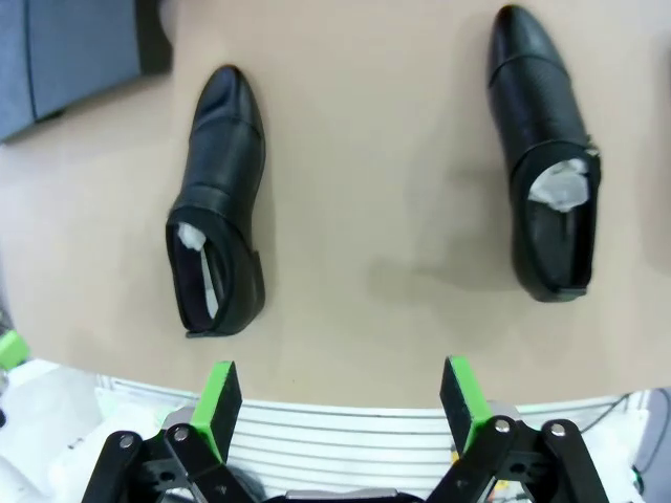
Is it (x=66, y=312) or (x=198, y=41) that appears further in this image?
(x=66, y=312)

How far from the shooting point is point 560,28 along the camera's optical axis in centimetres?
29.1

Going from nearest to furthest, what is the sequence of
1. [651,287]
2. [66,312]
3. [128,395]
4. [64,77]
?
[651,287] → [64,77] → [66,312] → [128,395]

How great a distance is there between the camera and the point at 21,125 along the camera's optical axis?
397mm

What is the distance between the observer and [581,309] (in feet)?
1.096

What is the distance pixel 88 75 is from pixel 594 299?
61.8cm

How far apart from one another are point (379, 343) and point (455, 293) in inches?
3.69

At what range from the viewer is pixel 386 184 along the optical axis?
14.22 inches

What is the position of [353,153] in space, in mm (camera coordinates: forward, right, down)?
(363, 17, -103)

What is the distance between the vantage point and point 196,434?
0.303 feet

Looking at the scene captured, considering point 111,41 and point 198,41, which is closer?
point 111,41

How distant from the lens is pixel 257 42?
0.365m

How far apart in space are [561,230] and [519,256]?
4.2cm

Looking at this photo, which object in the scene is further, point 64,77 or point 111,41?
point 64,77

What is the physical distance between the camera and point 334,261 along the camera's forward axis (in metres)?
0.385

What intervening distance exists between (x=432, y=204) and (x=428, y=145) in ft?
0.189

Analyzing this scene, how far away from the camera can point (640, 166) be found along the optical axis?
0.969ft

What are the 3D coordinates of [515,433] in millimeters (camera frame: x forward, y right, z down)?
(89, 49, 48)

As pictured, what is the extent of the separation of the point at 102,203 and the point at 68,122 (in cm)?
15.3

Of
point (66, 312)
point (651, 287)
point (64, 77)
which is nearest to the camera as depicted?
point (651, 287)

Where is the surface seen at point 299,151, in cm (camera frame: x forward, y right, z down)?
(37.5, -3.7, -10.9)

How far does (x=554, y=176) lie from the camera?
0.255 metres

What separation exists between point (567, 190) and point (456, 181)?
0.369 feet
